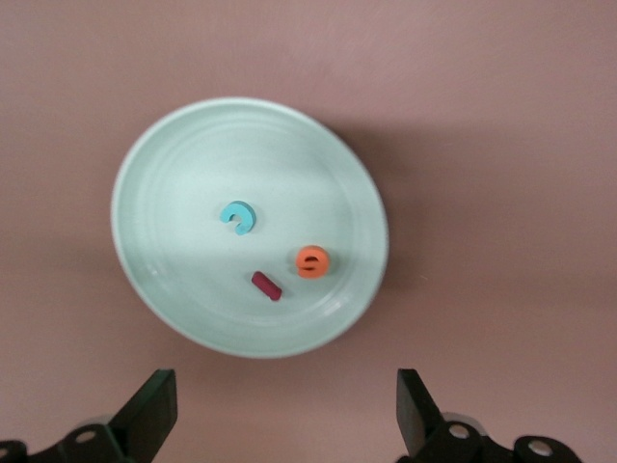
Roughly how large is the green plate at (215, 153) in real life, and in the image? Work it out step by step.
Physical size ≈ 19.5 cm
Edge pixels: (113, 228), (387, 228)
Size in the image = 387 - 113 = 274 px
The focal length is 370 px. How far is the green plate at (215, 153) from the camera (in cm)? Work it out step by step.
Distance = focal length * physical size / size in the image = 370 * 19.5 / 274 = 26.3 cm
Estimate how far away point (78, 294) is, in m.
0.327
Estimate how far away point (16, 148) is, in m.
0.281
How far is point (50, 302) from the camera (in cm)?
33.3
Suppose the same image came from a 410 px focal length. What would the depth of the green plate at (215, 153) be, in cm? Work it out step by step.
Distance = focal length * physical size / size in the image = 410 * 19.5 / 274 = 29.2 cm
